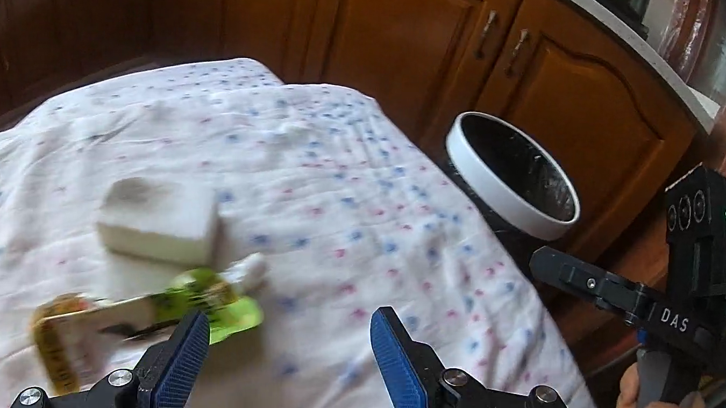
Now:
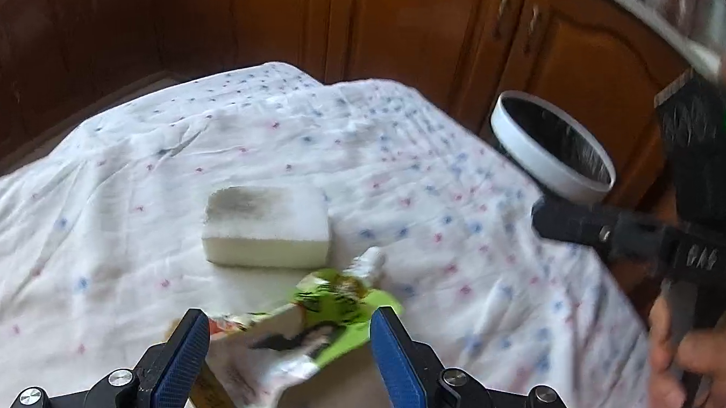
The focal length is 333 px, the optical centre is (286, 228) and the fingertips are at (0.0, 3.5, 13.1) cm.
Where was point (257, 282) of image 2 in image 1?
[140, 272]
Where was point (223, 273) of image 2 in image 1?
[114, 259]
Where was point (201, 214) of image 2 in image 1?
[102, 200]
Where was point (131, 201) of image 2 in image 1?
[56, 182]
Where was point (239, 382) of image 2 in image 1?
[87, 361]
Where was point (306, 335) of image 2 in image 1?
[156, 330]
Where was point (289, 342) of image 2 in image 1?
[138, 334]
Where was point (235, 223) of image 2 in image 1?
[123, 213]
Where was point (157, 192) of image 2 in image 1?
[79, 175]
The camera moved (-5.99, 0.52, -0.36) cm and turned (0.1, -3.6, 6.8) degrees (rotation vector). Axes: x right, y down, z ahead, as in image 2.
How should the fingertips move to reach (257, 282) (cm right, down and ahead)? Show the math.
In image 1: (140, 272)
Lens distortion: too large to triangulate
Depth by eye ≈ 20.8 cm
Right of the camera = (x - centre x) * depth / focal length = (257 - 286) * 20.8 / 333 = -1.8 cm
Down from the camera = (y - centre y) * depth / focal length = (282 - 228) * 20.8 / 333 = 3.4 cm
Offset = (right, down, depth) - fingertips = (-1.8, 3.4, 20.8) - (0.0, 3.5, 13.1) = (-1.8, -0.1, 7.7) cm
Would the fingertips close on that exact spot? no
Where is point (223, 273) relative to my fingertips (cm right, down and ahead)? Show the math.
In image 1: (114, 259)
Lens distortion: too large to triangulate
Depth by eye ≈ 21.1 cm
Right of the camera = (x - centre x) * depth / focal length = (223 - 286) * 21.1 / 333 = -4.0 cm
Down from the camera = (y - centre y) * depth / focal length = (273 - 228) * 21.1 / 333 = 2.9 cm
Offset = (right, down, depth) - fingertips = (-4.0, 2.9, 21.1) - (0.0, 3.5, 13.1) = (-4.0, -0.6, 8.0) cm
Would the fingertips close on that exact spot? no
